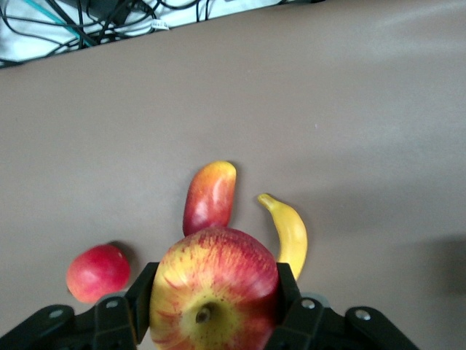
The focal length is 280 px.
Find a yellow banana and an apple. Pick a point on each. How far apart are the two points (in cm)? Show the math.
Yellow banana: pixel (288, 222), depth ~ 38.8 cm
Apple: pixel (214, 298), depth ~ 12.5 cm
Gap across the image ~ 8.3 cm
Depth gap = 38.8 - 12.5 = 26.3 cm
Total distance = sqrt(gap across the image**2 + depth gap**2) = sqrt(8.3**2 + 26.3**2) = 27.6 cm
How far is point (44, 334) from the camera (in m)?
0.093
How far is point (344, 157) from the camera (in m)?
0.415
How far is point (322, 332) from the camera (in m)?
0.099
